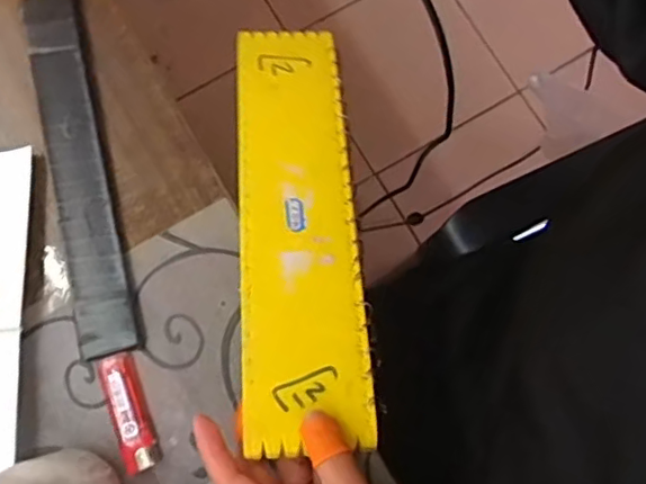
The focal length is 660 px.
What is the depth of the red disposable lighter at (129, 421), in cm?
45.9
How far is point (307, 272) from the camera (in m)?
0.48
